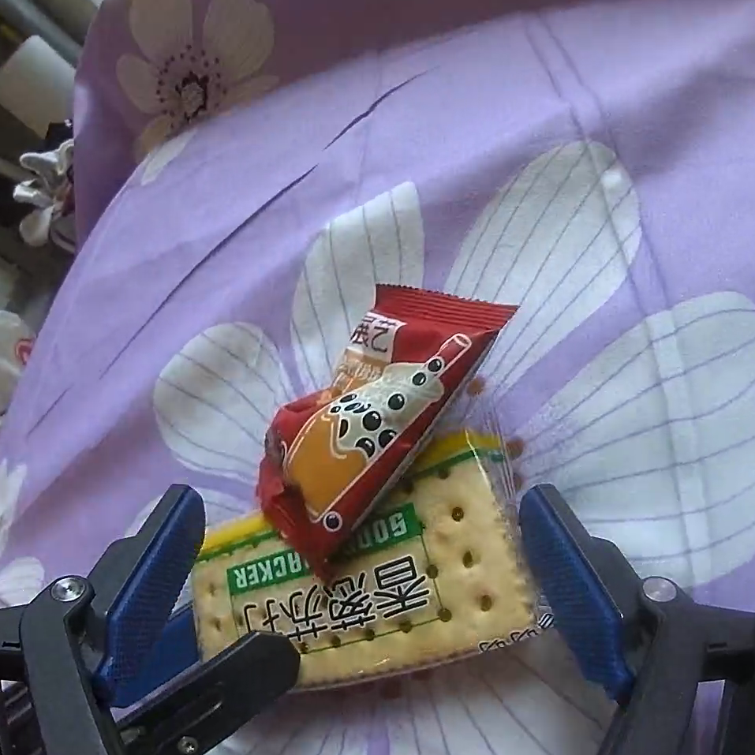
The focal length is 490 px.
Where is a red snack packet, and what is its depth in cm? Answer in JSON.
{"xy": [335, 449], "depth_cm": 11.6}
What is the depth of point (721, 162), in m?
0.117
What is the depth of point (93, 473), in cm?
20.8
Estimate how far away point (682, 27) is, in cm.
14.9
